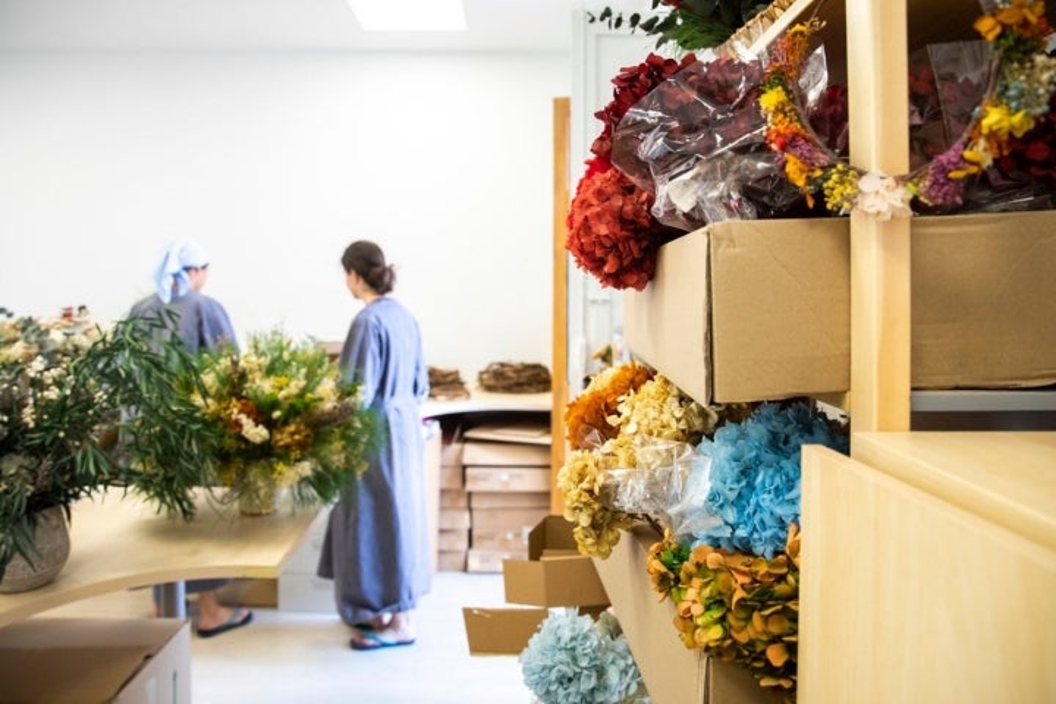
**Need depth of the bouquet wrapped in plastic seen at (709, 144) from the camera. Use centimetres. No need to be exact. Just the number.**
197

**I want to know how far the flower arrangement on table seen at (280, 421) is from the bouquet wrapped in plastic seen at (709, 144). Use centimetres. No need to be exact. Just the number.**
166

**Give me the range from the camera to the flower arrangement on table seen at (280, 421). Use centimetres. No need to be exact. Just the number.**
318

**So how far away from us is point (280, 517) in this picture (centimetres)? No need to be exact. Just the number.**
330

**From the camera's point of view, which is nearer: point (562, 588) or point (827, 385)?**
point (827, 385)

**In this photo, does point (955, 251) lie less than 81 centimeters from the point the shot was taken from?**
no

